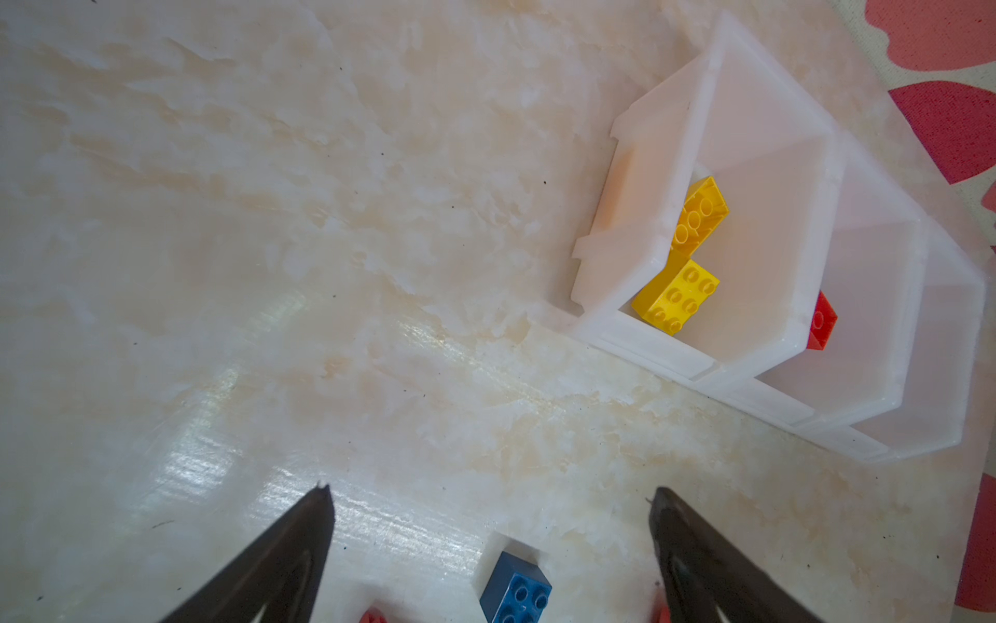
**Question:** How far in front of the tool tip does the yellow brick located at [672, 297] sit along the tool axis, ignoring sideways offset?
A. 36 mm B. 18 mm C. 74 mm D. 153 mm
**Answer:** D. 153 mm

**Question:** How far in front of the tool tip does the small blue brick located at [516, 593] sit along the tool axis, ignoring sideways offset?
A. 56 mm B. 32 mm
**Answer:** A. 56 mm

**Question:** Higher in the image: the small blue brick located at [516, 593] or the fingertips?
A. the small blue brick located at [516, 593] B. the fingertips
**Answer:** B. the fingertips

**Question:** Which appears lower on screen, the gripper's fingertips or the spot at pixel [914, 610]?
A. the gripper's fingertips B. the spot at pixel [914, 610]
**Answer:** B. the spot at pixel [914, 610]

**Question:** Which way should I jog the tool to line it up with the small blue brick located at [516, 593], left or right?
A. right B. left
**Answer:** A. right

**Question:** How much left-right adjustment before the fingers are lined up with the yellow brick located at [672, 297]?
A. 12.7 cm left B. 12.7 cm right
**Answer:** B. 12.7 cm right

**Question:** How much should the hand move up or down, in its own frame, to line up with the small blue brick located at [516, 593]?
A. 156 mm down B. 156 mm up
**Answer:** A. 156 mm down

